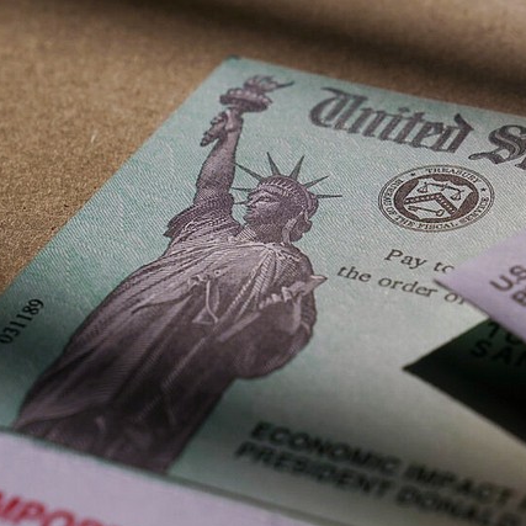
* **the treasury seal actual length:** 1.5cm.
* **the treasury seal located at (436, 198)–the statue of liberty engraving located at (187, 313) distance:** 3.9cm.
